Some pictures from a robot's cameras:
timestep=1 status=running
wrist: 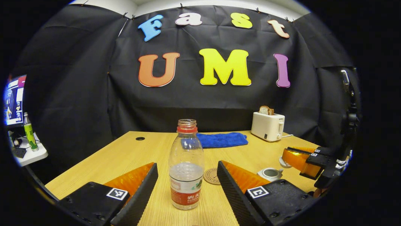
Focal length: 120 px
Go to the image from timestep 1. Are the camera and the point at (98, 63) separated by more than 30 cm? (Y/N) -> Y.
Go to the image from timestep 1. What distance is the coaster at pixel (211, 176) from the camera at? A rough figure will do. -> Approximately 29 cm.
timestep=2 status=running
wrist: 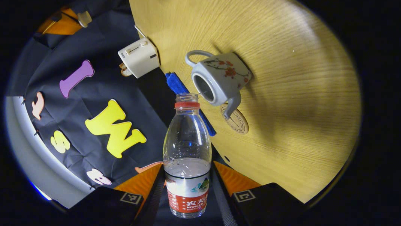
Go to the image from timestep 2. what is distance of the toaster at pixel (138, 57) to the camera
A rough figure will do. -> Approximately 38 cm.
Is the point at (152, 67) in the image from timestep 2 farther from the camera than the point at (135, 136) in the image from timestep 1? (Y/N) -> N.
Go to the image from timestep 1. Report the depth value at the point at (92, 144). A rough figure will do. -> Approximately 48 cm.
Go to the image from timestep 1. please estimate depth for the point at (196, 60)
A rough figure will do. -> Approximately 69 cm.
